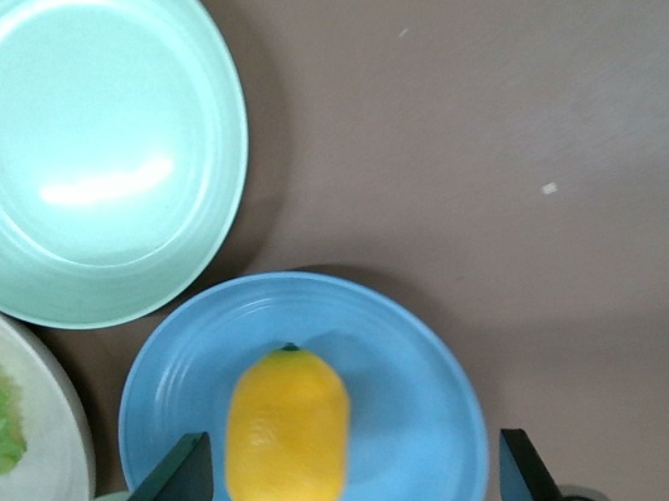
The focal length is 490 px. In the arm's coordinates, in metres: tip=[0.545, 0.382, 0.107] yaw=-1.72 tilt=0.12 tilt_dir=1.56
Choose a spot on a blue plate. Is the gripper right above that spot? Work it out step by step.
Blue plate: at (410, 374)
Spot straight below the gripper: (387, 350)
Error right in the picture ~ 0.012 m
Error up in the picture ~ -0.013 m
Picture right, in the arm's axes = (cos(yaw), sin(yaw)) = (cos(-1.72), sin(-1.72)) = (-0.149, -0.989)
Picture up, in the arm's axes = (-sin(yaw), cos(yaw)) = (0.989, -0.149)
Move = error right * picture right + error up * picture up = 0.012 * (-0.149, -0.989) + (-0.013) * (0.989, -0.149) = (-0.015, -0.010) m
New position = tip + move = (0.545, 0.382) + (-0.015, -0.010) = (0.530, 0.372) m
Length of the move = sqrt((-0.015)**2 + (-0.010)**2) = 0.018 m
Lined up (within 0.02 m)? 0.018 < 0.02, so yes
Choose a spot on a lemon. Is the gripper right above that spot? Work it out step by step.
Lemon: at (288, 434)
Spot straight below the gripper: (387, 350)
Error right in the picture ~ -0.040 m
Error up in the picture ~ -0.025 m
Picture right, in the arm's axes = (cos(yaw), sin(yaw)) = (cos(-1.72), sin(-1.72)) = (-0.149, -0.989)
Picture up, in the arm's axes = (-sin(yaw), cos(yaw)) = (0.989, -0.149)
Move = error right * picture right + error up * picture up = -0.040 * (-0.149, -0.989) + (-0.025) * (0.989, -0.149) = (-0.019, 0.043) m
New position = tip + move = (0.545, 0.382) + (-0.019, 0.043) = (0.526, 0.425) m
Length of the move = sqrt((-0.019)**2 + 0.043**2) = 0.047 m
Lined up (within 0.02 m)? 0.047 >= 0.02, so no
